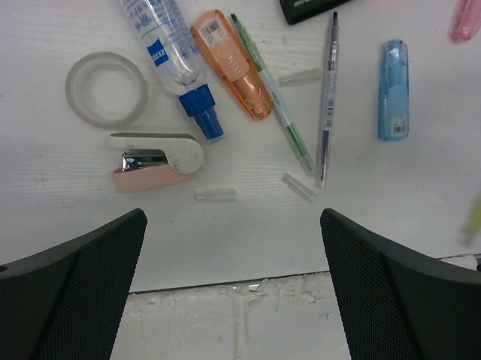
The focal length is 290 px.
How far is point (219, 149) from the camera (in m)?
0.238
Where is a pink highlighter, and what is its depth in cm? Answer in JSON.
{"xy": [467, 18], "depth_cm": 25.3}
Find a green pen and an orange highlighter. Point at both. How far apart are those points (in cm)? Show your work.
Green pen: pixel (284, 116), depth ≈ 23.8 cm
Orange highlighter: pixel (219, 44), depth ≈ 20.7 cm
Gap across the image ≈ 6.7 cm
Depth gap = 23.8 − 20.7 = 3.1 cm
Total distance = √(gap across the image² + depth gap²) = √(6.7² + 3.1²) = 7.4 cm
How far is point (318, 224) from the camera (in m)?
0.277
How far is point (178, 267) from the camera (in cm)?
25.4
